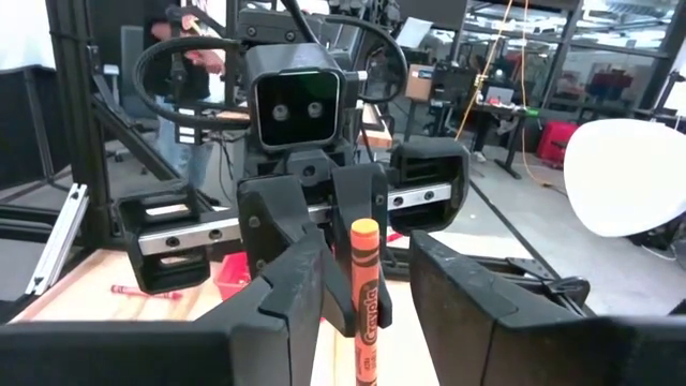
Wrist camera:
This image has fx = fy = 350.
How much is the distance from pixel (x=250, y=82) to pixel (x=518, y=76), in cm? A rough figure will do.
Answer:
approximately 486 cm
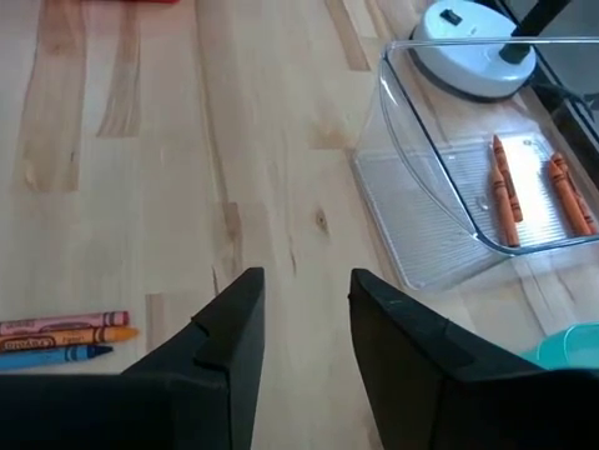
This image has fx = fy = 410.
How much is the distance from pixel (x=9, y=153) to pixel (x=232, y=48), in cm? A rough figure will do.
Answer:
approximately 21 cm
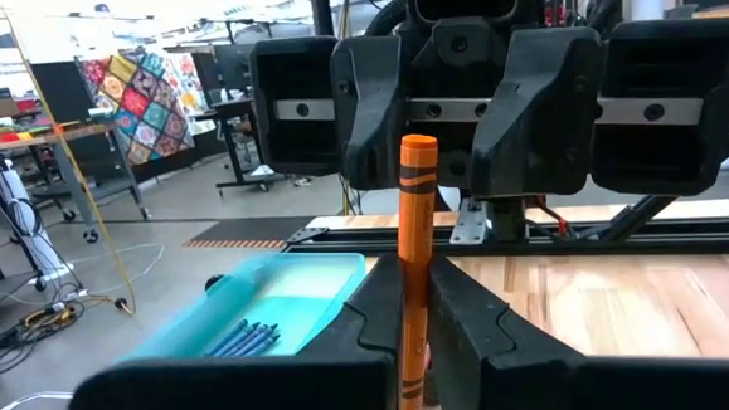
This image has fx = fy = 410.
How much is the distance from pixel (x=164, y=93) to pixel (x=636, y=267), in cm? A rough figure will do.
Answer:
approximately 610 cm
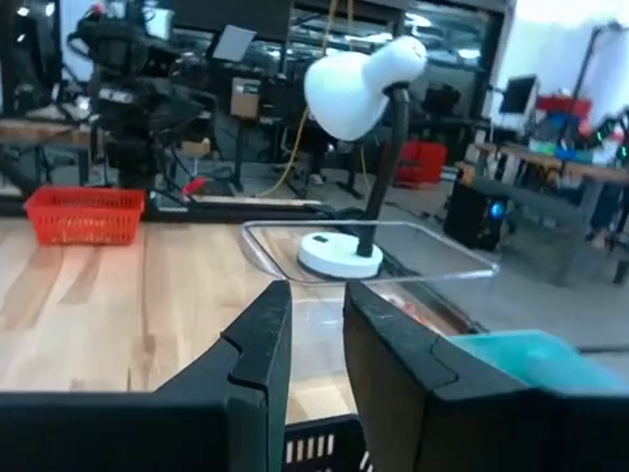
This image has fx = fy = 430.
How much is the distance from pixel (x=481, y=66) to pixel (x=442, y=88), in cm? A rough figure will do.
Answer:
approximately 51 cm
